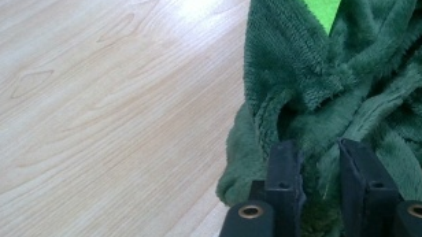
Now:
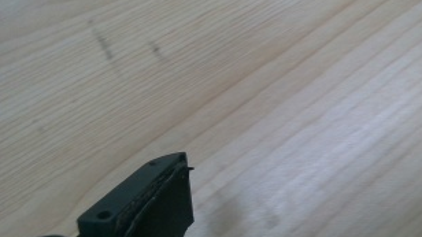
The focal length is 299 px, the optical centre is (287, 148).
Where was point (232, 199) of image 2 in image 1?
out of view
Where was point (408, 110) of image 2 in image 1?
out of view
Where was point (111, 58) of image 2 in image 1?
out of view
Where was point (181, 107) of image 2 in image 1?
out of view
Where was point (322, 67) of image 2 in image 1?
out of view
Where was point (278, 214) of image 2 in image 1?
out of view
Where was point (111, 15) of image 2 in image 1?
out of view
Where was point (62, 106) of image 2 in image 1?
out of view
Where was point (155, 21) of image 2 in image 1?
out of view
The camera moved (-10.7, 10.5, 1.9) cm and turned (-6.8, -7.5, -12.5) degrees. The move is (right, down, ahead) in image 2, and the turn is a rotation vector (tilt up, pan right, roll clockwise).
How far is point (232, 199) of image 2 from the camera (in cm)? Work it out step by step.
In image 1: out of view, so can't triangulate
Estimated depth: about 12.3 cm
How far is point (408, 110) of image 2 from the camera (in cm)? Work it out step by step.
In image 1: out of view, so can't triangulate
Estimated depth: about 13.3 cm
